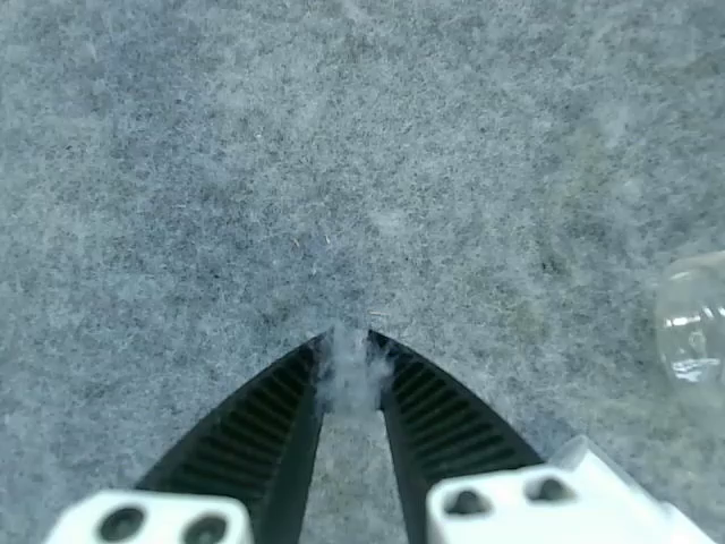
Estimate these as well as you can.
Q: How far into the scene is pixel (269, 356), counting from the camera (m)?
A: 0.151 meters
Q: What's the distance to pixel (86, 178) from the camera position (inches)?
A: 6.5 inches
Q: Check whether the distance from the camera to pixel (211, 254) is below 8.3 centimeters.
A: no
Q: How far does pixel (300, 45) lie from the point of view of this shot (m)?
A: 0.160 meters
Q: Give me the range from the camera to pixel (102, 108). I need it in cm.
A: 16.8 centimeters
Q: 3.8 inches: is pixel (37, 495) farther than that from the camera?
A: yes
